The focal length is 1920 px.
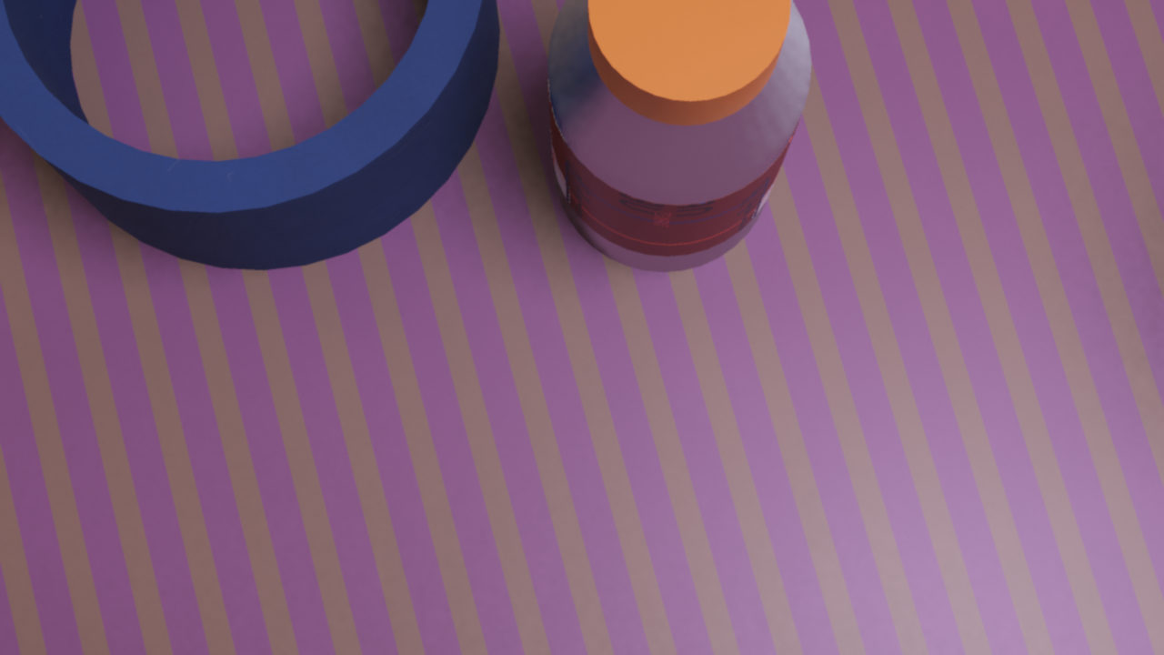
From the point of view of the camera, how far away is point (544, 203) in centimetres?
37.5

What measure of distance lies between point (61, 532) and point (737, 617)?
0.422 ft

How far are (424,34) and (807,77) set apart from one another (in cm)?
6.7

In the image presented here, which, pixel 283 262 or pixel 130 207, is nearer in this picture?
pixel 130 207

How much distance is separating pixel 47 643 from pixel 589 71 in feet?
0.505

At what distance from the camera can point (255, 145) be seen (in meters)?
0.377

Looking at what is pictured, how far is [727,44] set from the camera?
0.930 feet

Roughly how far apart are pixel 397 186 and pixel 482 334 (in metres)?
0.036

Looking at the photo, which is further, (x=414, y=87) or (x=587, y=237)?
(x=587, y=237)

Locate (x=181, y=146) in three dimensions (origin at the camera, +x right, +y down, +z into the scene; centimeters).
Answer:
(-7.8, -3.5, 37.7)

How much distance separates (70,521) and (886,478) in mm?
155

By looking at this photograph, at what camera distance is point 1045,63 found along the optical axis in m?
0.380

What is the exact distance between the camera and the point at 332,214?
34.3 cm

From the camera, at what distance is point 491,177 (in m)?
0.376

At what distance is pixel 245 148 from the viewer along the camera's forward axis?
1.235 feet

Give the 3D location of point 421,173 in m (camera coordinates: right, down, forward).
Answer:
(-0.030, -0.028, 0.355)

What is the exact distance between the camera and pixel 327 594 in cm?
36.2

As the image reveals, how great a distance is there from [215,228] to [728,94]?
0.104 metres

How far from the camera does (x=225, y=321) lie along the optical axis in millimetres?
371

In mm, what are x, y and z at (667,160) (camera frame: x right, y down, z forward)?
(14, -26, 303)
